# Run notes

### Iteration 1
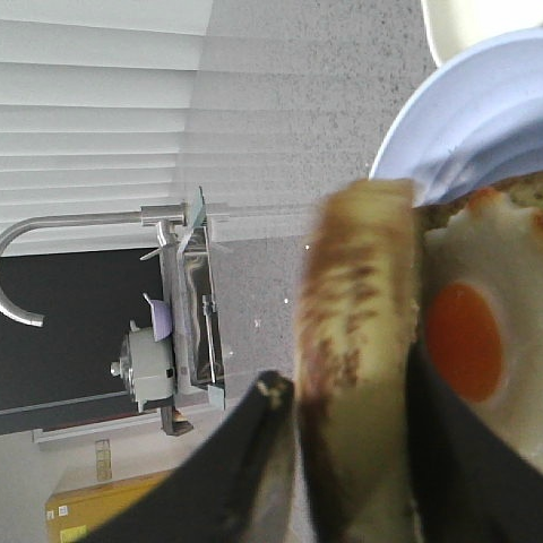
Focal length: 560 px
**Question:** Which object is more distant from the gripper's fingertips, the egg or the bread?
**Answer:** egg


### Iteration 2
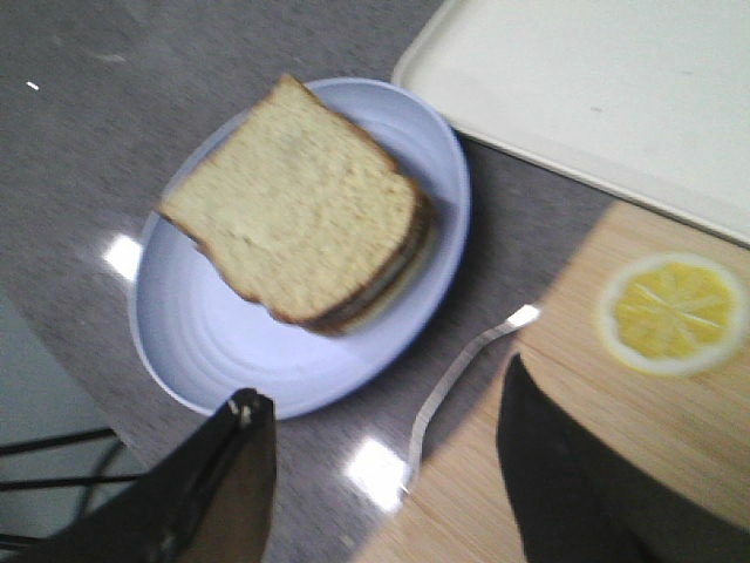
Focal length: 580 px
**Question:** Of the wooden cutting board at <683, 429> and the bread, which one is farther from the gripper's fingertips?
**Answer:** bread

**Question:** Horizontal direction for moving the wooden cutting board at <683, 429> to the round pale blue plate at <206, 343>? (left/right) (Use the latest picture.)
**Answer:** left

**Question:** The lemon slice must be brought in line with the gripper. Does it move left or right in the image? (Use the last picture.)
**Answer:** left

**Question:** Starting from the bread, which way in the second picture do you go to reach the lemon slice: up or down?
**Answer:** down

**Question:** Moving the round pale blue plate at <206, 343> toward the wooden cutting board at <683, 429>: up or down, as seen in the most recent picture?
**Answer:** down

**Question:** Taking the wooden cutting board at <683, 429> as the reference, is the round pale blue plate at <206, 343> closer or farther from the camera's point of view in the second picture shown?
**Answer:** farther

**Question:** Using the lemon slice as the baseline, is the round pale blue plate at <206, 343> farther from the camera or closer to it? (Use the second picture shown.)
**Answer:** farther

